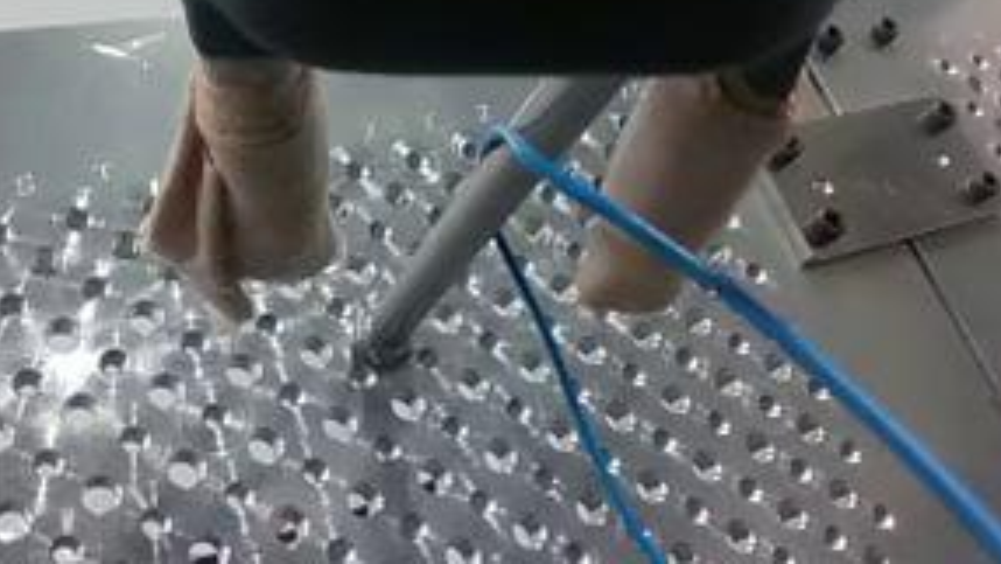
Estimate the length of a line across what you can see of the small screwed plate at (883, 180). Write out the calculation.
Actual size ≈ 5.2 cm
Opposite edges: (862, 109), (899, 244)
Apparent size = √((899 − 862)² + (244 − 109)²) = 140 px
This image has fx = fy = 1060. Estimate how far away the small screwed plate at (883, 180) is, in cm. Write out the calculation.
Distance from the camera = focal length × actual size / apparent size = 1060 × 5.2 / 140 = 39.4 cm
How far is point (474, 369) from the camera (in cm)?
29.4
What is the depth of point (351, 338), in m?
0.287
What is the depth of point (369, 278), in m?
0.301
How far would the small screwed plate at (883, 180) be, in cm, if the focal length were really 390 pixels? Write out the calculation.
Distance from the camera = focal length × actual size / apparent size = 390 × 5.2 / 140 = 14.5 cm
